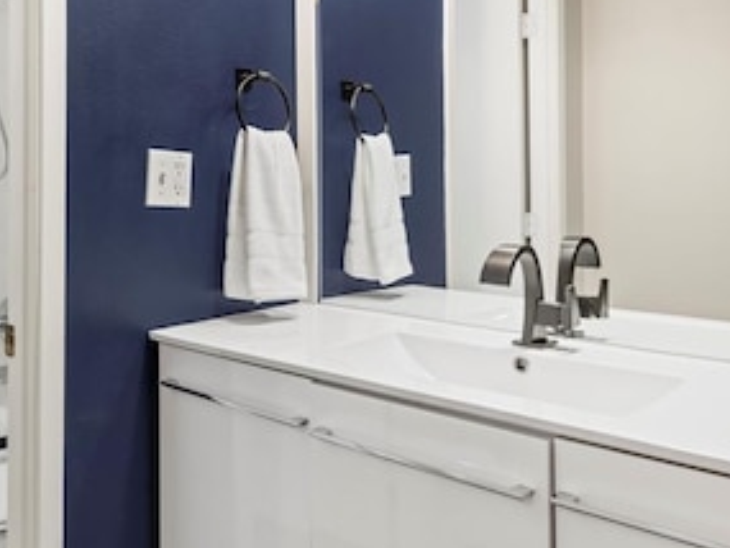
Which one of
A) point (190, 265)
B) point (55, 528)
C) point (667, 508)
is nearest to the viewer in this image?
point (667, 508)

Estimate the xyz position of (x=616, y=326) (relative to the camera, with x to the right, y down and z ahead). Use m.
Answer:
(0.47, 0.10, 1.73)

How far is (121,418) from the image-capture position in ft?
5.56

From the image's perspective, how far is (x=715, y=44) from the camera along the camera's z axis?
1595 mm

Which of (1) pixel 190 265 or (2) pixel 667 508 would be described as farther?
(1) pixel 190 265

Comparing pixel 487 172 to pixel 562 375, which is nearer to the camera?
pixel 562 375

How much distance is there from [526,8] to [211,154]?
0.74m

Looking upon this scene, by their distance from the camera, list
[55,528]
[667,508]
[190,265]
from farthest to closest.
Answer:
[190,265] → [55,528] → [667,508]

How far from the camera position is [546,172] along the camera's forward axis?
6.00 ft

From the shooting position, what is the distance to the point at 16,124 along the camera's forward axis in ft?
4.97

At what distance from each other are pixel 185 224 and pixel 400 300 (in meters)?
0.57

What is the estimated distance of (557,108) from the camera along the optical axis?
1806 millimetres

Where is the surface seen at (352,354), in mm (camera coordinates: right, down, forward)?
(-32, 151, 1595)

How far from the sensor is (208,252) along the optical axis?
1.88m

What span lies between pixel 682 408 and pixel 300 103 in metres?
1.19

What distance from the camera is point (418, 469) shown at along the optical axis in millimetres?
1327

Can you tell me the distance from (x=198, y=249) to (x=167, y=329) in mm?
199

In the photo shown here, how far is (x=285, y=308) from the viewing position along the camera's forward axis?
207cm

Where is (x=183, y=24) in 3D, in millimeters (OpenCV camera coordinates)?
(-403, -551, 1778)

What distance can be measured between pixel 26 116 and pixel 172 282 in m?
0.49

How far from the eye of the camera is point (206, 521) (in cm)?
165

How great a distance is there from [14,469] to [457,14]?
1.37 m
